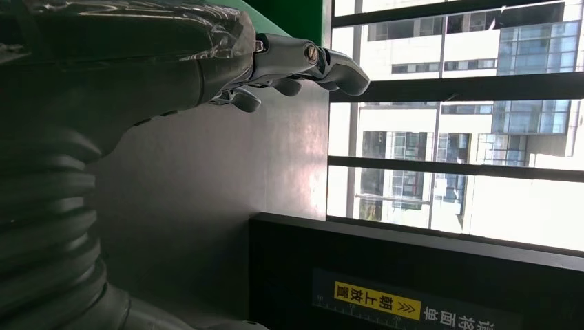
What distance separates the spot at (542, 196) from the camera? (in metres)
about 1.723 metres
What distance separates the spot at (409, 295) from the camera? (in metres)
about 0.288 metres
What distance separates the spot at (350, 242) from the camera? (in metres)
about 0.311 metres
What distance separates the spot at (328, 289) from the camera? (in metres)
about 0.323 metres
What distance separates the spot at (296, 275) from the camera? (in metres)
about 0.338 metres
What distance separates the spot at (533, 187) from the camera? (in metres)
about 1.745 metres
